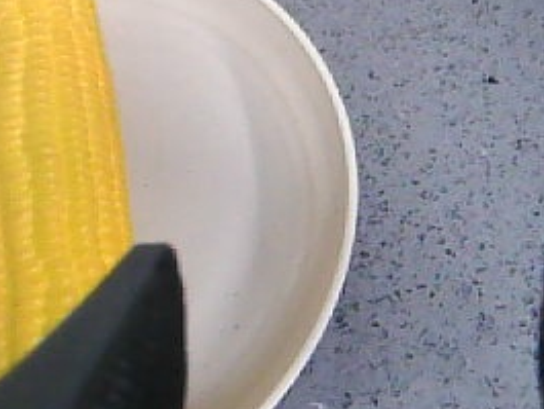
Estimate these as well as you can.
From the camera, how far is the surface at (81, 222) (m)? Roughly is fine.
It's about 0.29 metres away.
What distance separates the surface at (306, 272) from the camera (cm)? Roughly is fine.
32 centimetres from the camera.
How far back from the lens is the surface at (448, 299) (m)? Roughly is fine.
It's roughly 0.33 metres from the lens.
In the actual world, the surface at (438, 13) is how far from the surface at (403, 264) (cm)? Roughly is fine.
Straight line: 10 centimetres.
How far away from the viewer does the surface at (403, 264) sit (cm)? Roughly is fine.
Roughly 33 centimetres from the viewpoint.
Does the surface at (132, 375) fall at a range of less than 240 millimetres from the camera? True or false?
True.
